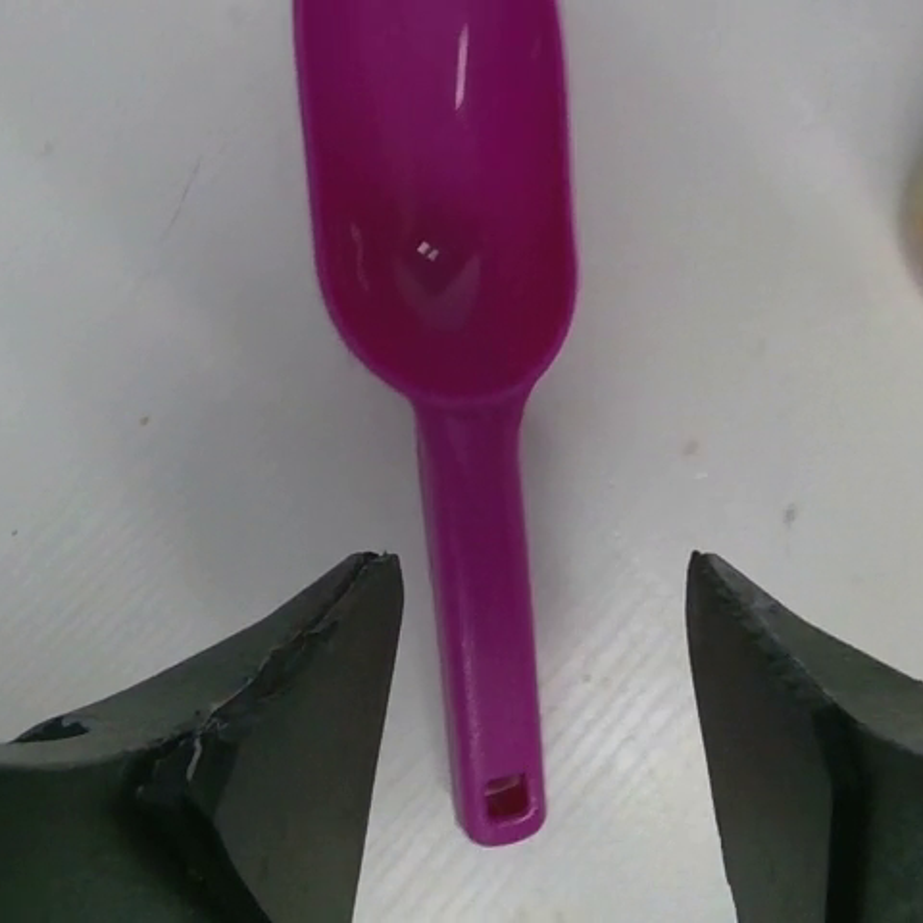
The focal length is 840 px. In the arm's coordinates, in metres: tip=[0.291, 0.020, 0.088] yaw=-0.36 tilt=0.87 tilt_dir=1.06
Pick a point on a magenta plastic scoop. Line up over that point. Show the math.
Magenta plastic scoop: at (433, 81)
Going straight down, the gripper lands at: (517, 551)
Error right in the image ≈ -0.018 m
Error up in the image ≈ 0.096 m
Image right, in the arm's axes = (cos(yaw), sin(yaw)) = (cos(-0.36), sin(-0.36)) = (0.936, -0.352)
Image up, in the arm's axes = (-sin(yaw), cos(yaw)) = (0.352, 0.936)
Move = error right · image right + error up · image up = -0.018 · (0.936, -0.352) + 0.096 · (0.352, 0.936) = (0.017, 0.096) m
Target = tip + move = (0.291, 0.020) + (0.017, 0.096) = (0.308, 0.116) m
Distance to move = √(0.017² + 0.096²) = 0.097 m
Already lined up (within 0.02 m)? 0.097 ≥ 0.02, so no
